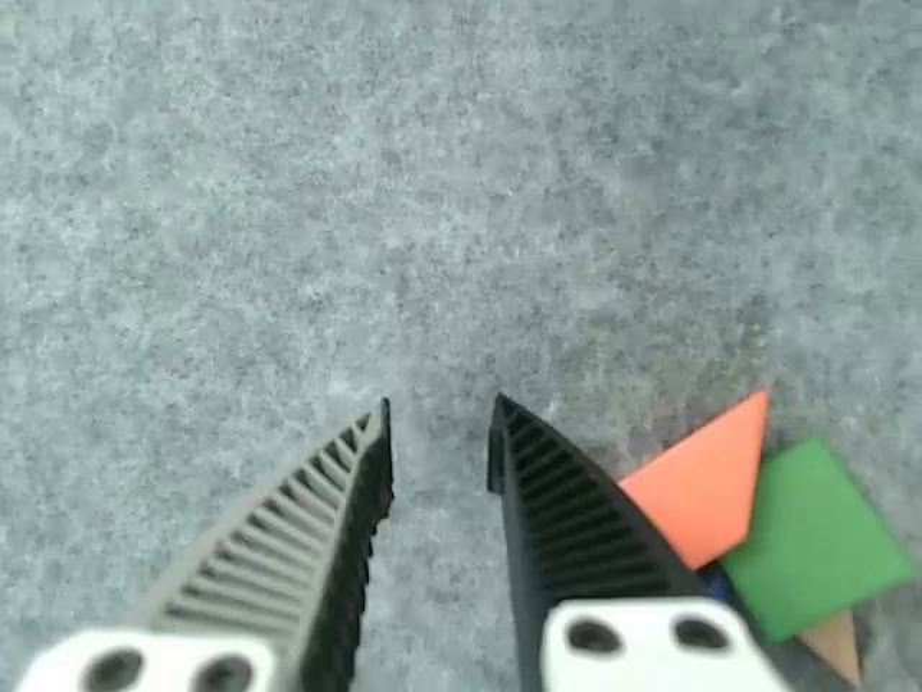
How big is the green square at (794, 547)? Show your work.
Physical size ≈ 3.4 cm
Endpoints: (735, 586), (866, 502)
Size in the image = sqrt((866 - 735)^2 + (586 - 502)^2) = 156 px
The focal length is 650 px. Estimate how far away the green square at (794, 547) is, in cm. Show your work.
Depth = focal length * physical size / size in the image = 650 * 3.4 / 156 = 14.2 cm
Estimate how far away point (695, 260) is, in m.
0.171
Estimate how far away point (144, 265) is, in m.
0.169
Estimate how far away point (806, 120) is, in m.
0.175
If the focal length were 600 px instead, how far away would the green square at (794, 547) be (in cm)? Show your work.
Depth = focal length * physical size / size in the image = 600 * 3.4 / 156 = 13.1 cm
